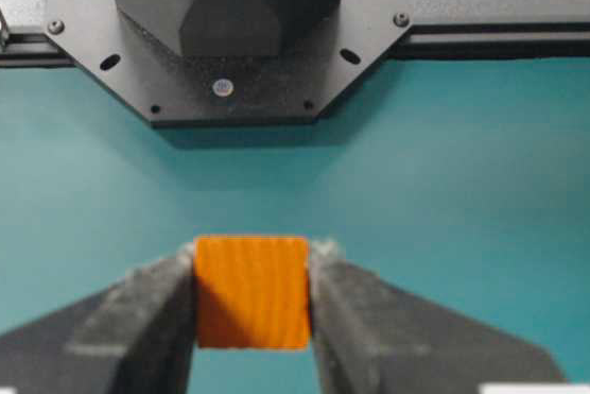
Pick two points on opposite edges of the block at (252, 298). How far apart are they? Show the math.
True size ≈ 2.4 cm
Endpoints: (252, 236), (252, 348)
Size in pixels = 348 − 236 = 112 px
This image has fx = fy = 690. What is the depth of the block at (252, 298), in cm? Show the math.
Depth = focal length × true size / size in pixels = 690 × 2.4 / 112 = 14.8 cm
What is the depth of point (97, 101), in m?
0.349
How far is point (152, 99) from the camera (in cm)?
32.3
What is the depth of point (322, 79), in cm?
32.9
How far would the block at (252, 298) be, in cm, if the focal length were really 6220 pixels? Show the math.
Depth = focal length × true size / size in pixels = 6220 × 2.4 / 112 = 133.3 cm
